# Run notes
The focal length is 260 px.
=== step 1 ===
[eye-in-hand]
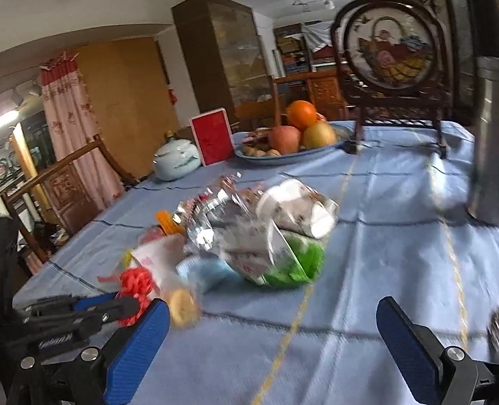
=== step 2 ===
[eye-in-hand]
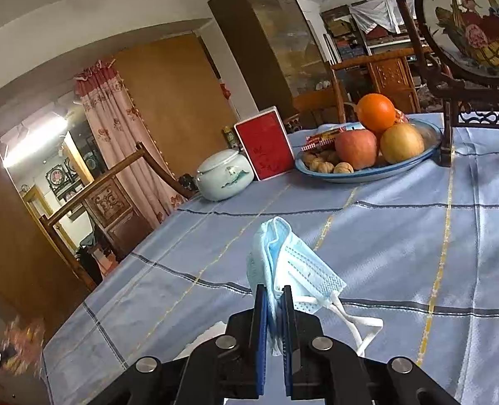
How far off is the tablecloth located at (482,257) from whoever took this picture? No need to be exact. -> 17 centimetres.
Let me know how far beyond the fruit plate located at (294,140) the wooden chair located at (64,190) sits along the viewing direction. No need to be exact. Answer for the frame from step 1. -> 32 centimetres.
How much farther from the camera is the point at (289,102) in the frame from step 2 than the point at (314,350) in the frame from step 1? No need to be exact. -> 212 centimetres.
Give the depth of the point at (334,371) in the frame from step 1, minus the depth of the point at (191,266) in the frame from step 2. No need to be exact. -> -25 centimetres.
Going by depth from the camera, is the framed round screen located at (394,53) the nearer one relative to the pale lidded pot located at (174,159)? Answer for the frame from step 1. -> Yes.
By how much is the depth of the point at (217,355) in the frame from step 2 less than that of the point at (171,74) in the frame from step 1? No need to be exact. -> 242 centimetres.
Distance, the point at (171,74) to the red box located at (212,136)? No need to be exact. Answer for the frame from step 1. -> 231 centimetres.
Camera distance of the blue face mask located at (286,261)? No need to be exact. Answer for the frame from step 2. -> 13 centimetres.
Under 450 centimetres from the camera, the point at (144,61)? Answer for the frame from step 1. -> Yes.
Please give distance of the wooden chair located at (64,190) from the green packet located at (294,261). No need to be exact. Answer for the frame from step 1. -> 107 centimetres.
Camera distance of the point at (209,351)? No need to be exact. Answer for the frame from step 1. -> 20 centimetres.
